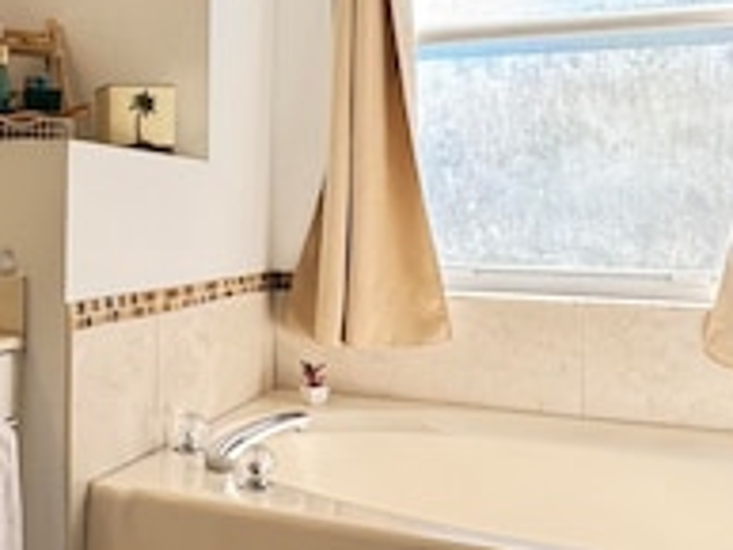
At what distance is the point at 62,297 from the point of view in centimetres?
163

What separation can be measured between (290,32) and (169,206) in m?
0.83

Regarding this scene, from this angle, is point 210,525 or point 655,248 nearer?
point 210,525

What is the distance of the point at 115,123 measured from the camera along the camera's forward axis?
2.10 m

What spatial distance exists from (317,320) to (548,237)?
0.62 metres

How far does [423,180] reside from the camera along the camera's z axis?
2.57 m

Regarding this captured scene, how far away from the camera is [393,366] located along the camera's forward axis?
8.67 feet

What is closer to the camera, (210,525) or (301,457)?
(210,525)

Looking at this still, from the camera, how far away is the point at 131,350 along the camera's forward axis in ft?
6.17

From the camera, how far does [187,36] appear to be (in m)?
2.17

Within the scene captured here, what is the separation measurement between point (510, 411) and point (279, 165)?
2.81ft

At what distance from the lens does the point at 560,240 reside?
2.62 meters

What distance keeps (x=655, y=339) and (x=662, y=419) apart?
186mm

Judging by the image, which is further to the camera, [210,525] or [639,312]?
[639,312]

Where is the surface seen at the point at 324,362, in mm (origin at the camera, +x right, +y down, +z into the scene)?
(-138, 231, 2679)

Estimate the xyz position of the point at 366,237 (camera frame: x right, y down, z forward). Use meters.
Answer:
(-0.02, -0.10, 2.44)

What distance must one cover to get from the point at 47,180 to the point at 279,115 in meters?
1.13

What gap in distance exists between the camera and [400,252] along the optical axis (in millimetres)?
2517

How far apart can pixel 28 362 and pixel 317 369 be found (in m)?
1.01

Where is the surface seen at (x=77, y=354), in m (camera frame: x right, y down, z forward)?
(-0.52, 0.15, 1.68)

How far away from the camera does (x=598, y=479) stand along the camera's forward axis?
91.6 inches
